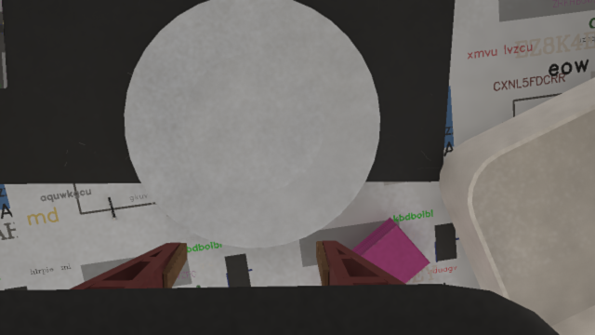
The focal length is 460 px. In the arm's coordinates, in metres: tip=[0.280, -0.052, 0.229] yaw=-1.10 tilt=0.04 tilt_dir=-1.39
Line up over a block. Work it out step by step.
Block: pixel (392, 251)
Spot straight below the gripper: (258, 134)
Error right in the picture ~ 0.132 m
Error up in the picture ~ -0.117 m
Picture right, in the arm's axes = (cos(yaw), sin(yaw)) = (cos(-1.10), sin(-1.10)) = (0.454, -0.891)
Picture up, in the arm's axes = (-sin(yaw), cos(yaw)) = (0.891, 0.454)
Move = error right * picture right + error up * picture up = 0.132 * (0.454, -0.891) + (-0.117) * (0.891, 0.454) = (-0.044, -0.171) m
New position = tip + move = (0.280, -0.052) + (-0.044, -0.171) = (0.236, -0.223) m
Length of the move = sqrt((-0.044)**2 + (-0.171)**2) = 0.177 m
Already lined up (within 0.02 m)? 0.177 >= 0.02, so no
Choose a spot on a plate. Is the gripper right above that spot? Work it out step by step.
Plate: pixel (252, 121)
Spot straight below the gripper: (258, 134)
Error right in the picture ~ -0.005 m
Error up in the picture ~ 0.014 m
Picture right, in the arm's axes = (cos(yaw), sin(yaw)) = (cos(-1.10), sin(-1.10)) = (0.454, -0.891)
Picture up, in the arm's axes = (-sin(yaw), cos(yaw)) = (0.891, 0.454)
Move = error right * picture right + error up * picture up = -0.005 * (0.454, -0.891) + 0.014 * (0.891, 0.454) = (0.010, 0.011) m
New position = tip + move = (0.280, -0.052) + (0.010, 0.011) = (0.290, -0.041) m
Length of the move = sqrt(0.010**2 + 0.011**2) = 0.015 m
Lined up (within 0.02 m)? 0.015 < 0.02, so yes
